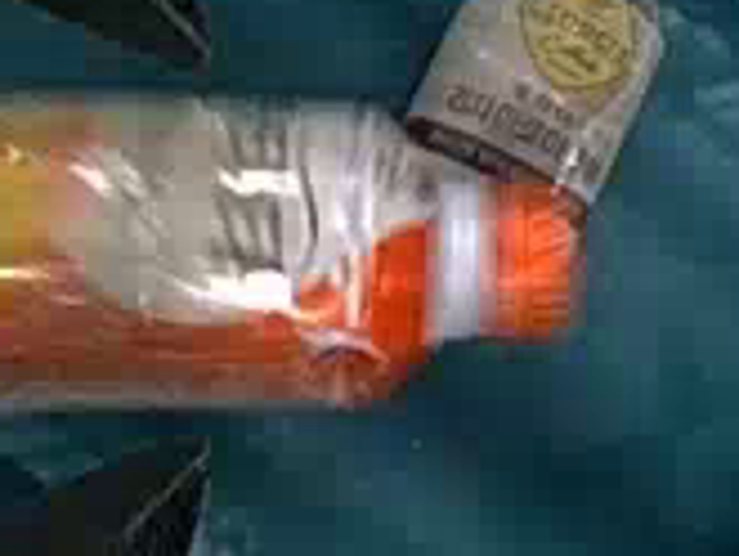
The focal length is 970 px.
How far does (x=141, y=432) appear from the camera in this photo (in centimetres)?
33.2

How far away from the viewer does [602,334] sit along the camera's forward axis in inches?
13.29

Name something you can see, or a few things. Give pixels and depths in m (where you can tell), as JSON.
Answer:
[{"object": "orange-capped bottle", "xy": [181, 244]}, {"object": "pale-capped bottle", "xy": [548, 42], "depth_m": 0.279}]

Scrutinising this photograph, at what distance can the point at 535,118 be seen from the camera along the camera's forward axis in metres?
0.275

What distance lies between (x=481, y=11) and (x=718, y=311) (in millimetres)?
141

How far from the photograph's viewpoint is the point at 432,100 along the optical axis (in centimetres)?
28.9

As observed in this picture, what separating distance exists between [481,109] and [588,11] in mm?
45

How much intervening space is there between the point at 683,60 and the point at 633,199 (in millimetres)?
55

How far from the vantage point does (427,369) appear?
0.335 m

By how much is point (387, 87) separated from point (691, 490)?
0.180m

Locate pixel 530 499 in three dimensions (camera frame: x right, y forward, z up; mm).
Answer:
(57, 336, -77)

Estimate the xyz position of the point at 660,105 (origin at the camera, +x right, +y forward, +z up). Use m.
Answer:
(0.105, 0.338, 0.063)

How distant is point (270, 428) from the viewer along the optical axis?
13.04 inches

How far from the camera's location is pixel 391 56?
0.332 metres

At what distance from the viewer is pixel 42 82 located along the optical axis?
0.326 metres
